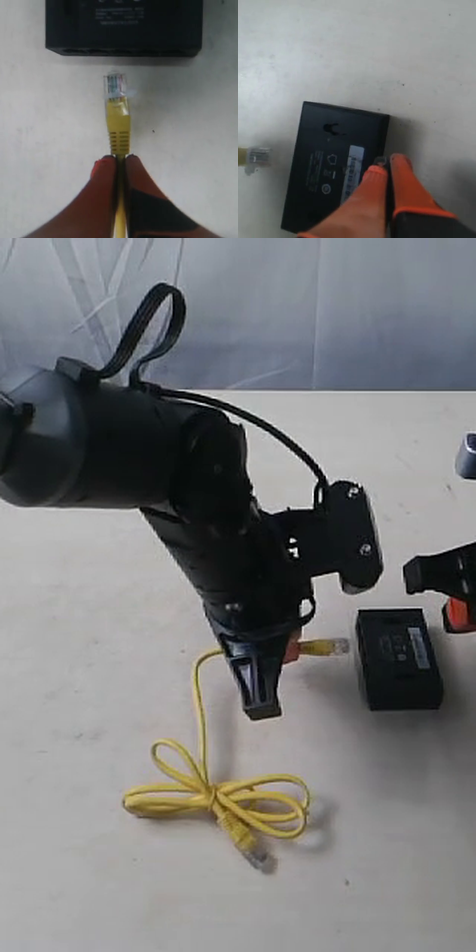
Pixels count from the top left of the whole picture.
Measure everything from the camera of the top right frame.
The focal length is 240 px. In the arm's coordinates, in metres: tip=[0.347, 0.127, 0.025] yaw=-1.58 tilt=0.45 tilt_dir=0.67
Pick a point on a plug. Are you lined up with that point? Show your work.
Plug: pixel (258, 154)
Where the gripper would land: (407, 157)
Error right in the image ≈ -0.112 m
Error up in the image ≈ -0.005 m
Image right, in the arm's axes = (cos(yaw), sin(yaw)) = (cos(-1.58), sin(-1.58)) = (-0.009, -1.000)
Image up, in the arm's axes = (-sin(yaw), cos(yaw)) = (1.000, -0.009)
Move = error right · image right + error up · image up = -0.112 · (-0.009, -1.000) + (-0.005) · (1.000, -0.009) = (-0.004, 0.112) m
New position = tip + move = (0.347, 0.127) + (-0.004, 0.112) = (0.343, 0.239) m
Distance to move = √((-0.004)² + 0.112²) = 0.112 m
Lined up (within 0.02 m)? 0.112 ≥ 0.02, so no
